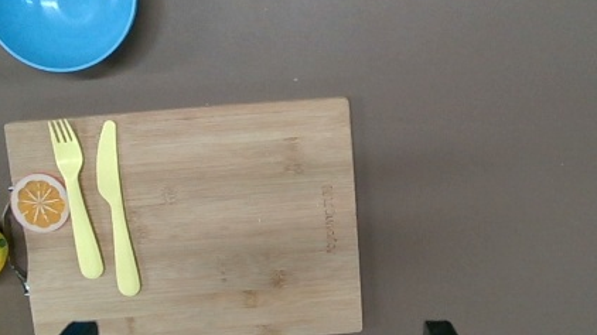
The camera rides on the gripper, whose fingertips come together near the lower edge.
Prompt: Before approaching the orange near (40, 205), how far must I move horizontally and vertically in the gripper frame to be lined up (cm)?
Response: 23.8 to the left and 4.6 down

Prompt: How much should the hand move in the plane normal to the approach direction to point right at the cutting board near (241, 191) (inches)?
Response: 1.7 to the left and 1.3 down

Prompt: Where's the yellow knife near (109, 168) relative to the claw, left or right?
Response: left

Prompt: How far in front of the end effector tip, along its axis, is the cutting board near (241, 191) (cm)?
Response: 36.4

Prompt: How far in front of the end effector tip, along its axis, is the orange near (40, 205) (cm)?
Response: 35.9

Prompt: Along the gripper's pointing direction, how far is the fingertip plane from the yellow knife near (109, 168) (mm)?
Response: 360

